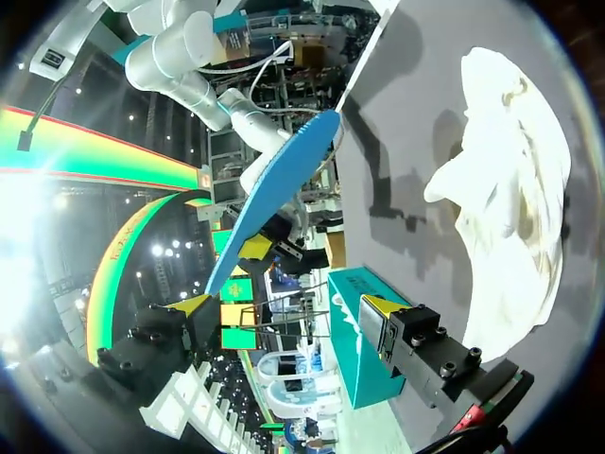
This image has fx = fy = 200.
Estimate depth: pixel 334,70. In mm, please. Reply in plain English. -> From the viewpoint of this photo, pixel 334,70 is 2083 mm away.
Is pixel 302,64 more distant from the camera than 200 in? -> No.
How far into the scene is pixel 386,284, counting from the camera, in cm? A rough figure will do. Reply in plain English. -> From the lens, pixel 386,284 is about 51 cm away.
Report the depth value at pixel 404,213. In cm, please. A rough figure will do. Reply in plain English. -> From the lens, pixel 404,213 is about 39 cm away.
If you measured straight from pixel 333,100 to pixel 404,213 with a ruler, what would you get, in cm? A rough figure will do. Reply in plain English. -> As the crow flies, pixel 333,100 to pixel 404,213 is 278 cm.
